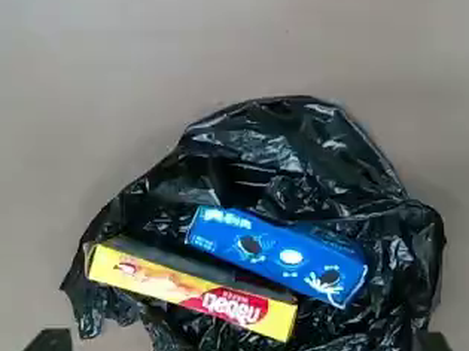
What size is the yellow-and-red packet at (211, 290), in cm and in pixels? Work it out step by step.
Physical span ≈ 20.4 cm
Edges: (89, 251), (293, 317)
Apparent span = √((293 - 89)² + (317 - 251)²) = 214 px
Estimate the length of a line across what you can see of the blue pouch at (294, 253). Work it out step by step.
Physical span ≈ 17.8 cm
Edges: (196, 211), (362, 282)
Apparent span = √((362 - 196)² + (282 - 211)²) = 181 px
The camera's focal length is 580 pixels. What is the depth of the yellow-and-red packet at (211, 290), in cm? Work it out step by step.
Depth = focal length · physical span / apparent span = 580 · 20.4 / 214 = 55.3 cm
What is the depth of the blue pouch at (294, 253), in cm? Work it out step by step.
Depth = focal length · physical span / apparent span = 580 · 17.8 / 181 = 57.0 cm
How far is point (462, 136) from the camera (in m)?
0.60
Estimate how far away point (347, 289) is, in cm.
57.8
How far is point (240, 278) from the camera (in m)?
0.57
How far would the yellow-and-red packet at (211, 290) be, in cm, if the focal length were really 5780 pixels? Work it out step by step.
Depth = focal length · physical span / apparent span = 5780 · 20.4 / 214 = 551.0 cm
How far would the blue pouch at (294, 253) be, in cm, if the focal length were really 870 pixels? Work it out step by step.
Depth = focal length · physical span / apparent span = 870 · 17.8 / 181 = 85.6 cm
